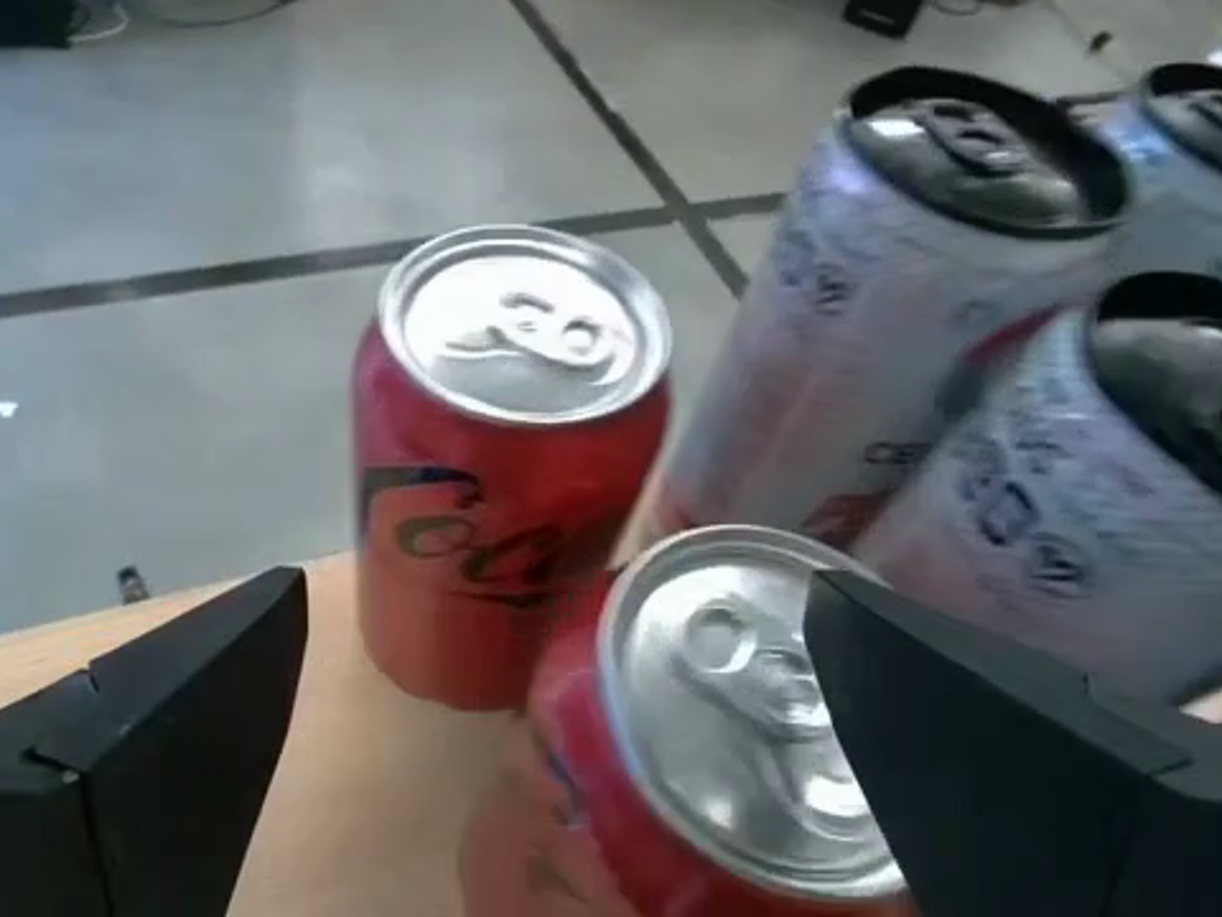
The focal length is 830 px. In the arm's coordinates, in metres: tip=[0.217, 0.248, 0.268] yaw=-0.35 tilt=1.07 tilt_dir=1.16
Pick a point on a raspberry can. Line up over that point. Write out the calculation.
Raspberry can: pixel (953, 215)
Going straight down, the gripper lands at: (475, 870)
Offset right in the image ~ 0.066 m
Offset up in the image ~ 0.067 m
Image right, in the arm's axes = (cos(yaw), sin(yaw)) = (cos(-0.35), sin(-0.35)) = (0.939, -0.343)
Image up, in the arm's axes = (-sin(yaw), cos(yaw)) = (0.343, 0.939)
Move = offset right * image right + offset up * image up = 0.066 * (0.939, -0.343) + 0.067 * (0.343, 0.939) = (0.085, 0.040) m
Goal = tip + move = (0.217, 0.248) + (0.085, 0.040) = (0.302, 0.288) m
Length of the move = sqrt(0.085**2 + 0.040**2) = 0.094 m
Already lined up (within 0.02 m)? 0.094 >= 0.02, so no
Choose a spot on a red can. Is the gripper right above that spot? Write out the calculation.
Red can: pixel (518, 342)
Going straight down, the gripper lands at: (475, 870)
Offset right in the image ~ -0.004 m
Offset up in the image ~ 0.058 m
Image right, in the arm's axes = (cos(yaw), sin(yaw)) = (cos(-0.35), sin(-0.35)) = (0.939, -0.343)
Image up, in the arm's axes = (-sin(yaw), cos(yaw)) = (0.343, 0.939)
Move = offset right * image right + offset up * image up = -0.004 * (0.939, -0.343) + 0.058 * (0.343, 0.939) = (0.016, 0.056) m
Goal = tip + move = (0.217, 0.248) + (0.016, 0.056) = (0.233, 0.304) m
Length of the move = sqrt(0.016**2 + 0.056**2) = 0.058 m
Lined up (within 0.02 m)? 0.058 >= 0.02, so no
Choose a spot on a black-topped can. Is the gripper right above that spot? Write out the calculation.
Black-topped can: pixel (1202, 131)
Going straight down, the gripper lands at: (475, 870)
Offset right in the image ~ 0.135 m
Offset up in the image ~ 0.106 m
Image right, in the arm's axes = (cos(yaw), sin(yaw)) = (cos(-0.35), sin(-0.35)) = (0.939, -0.343)
Image up, in the arm's axes = (-sin(yaw), cos(yaw)) = (0.343, 0.939)
Move = offset right * image right + offset up * image up = 0.135 * (0.939, -0.343) + 0.106 * (0.343, 0.939) = (0.163, 0.053) m
Goal = tip + move = (0.217, 0.248) + (0.163, 0.053) = (0.380, 0.301) m
Length of the move = sqrt(0.163**2 + 0.053**2) = 0.171 m
Lined up (within 0.02 m)? 0.171 >= 0.02, so no
